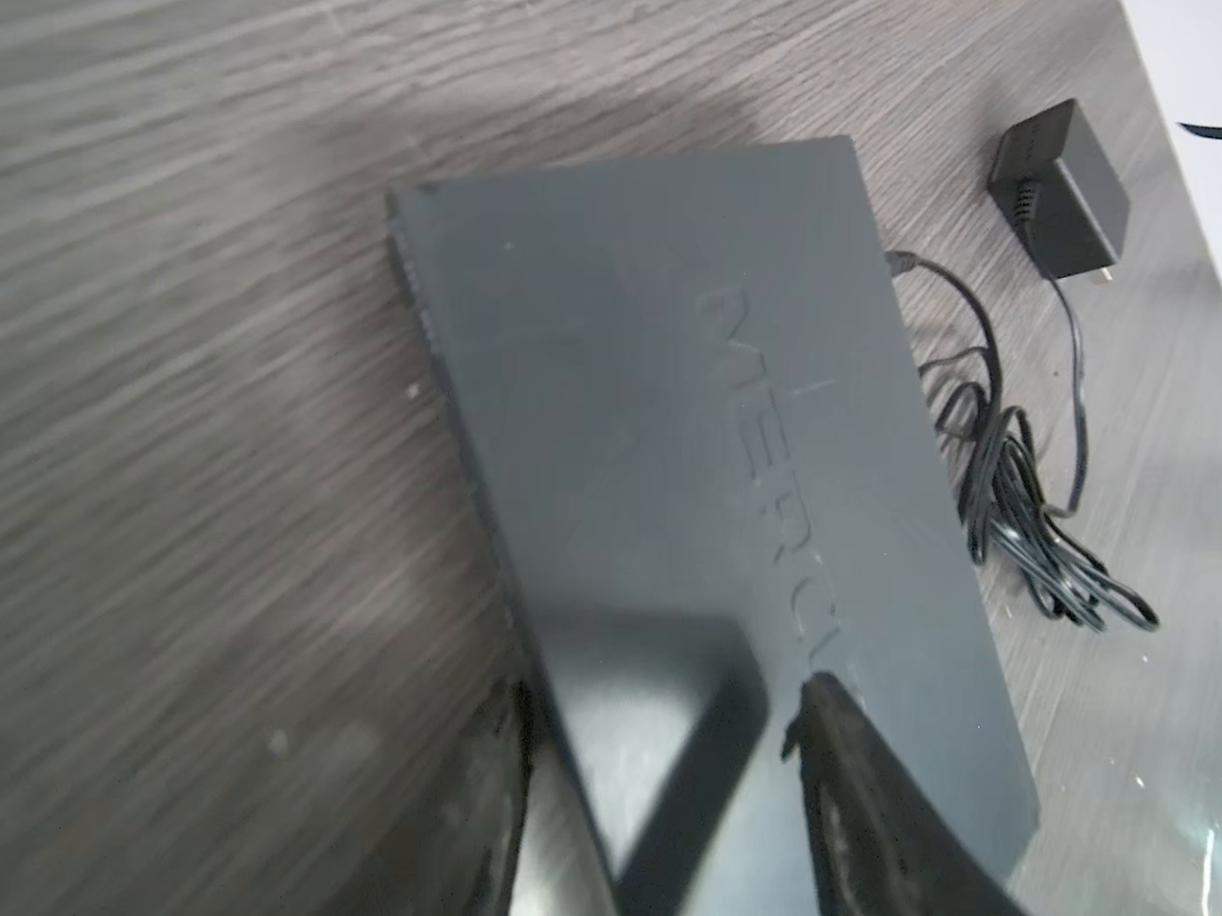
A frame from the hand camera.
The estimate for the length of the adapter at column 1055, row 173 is 5.9 cm.
